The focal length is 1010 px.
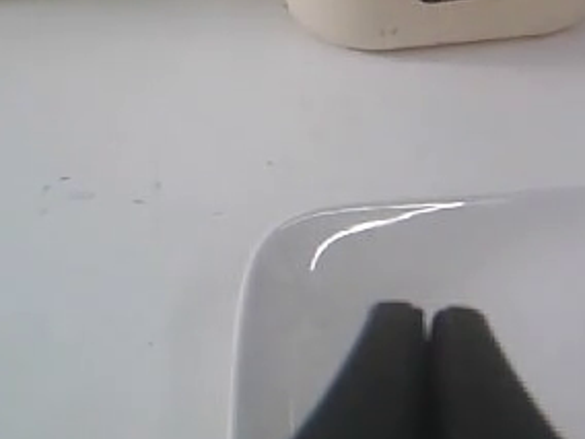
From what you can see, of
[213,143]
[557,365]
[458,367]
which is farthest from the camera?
[213,143]

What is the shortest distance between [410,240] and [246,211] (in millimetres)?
68

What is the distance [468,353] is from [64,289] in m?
0.291

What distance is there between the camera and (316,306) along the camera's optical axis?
14.14 inches

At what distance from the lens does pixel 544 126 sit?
1.390ft

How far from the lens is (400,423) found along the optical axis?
0.295 ft

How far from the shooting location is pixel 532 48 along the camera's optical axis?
0.471 meters

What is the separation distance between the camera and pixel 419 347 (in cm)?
10.6

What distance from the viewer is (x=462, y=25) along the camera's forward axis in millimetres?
461

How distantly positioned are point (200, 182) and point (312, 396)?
0.118m

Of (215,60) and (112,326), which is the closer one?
(112,326)

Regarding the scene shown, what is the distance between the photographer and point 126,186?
0.417 metres

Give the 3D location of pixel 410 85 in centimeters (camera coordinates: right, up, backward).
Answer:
(5.3, 6.0, -45.5)

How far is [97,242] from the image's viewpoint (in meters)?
0.395

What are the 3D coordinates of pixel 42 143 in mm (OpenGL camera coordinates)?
(-104, 33, -444)

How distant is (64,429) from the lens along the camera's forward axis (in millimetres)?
332

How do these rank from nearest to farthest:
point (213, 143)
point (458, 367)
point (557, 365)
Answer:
point (458, 367)
point (557, 365)
point (213, 143)

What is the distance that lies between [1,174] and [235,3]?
0.156m

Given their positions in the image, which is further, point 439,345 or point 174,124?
point 174,124

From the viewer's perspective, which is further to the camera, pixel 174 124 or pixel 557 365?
pixel 174 124

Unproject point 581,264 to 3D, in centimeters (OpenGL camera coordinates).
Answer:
(10.4, -1.7, -36.0)

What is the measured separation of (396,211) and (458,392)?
28.5 centimetres
